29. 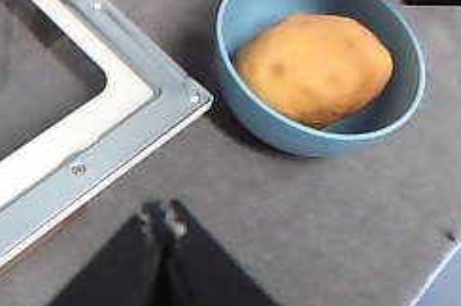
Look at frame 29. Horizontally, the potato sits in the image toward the right.
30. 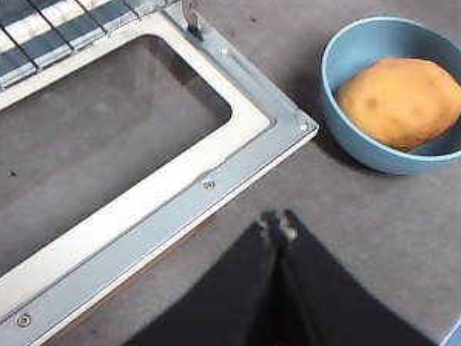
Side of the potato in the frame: right.
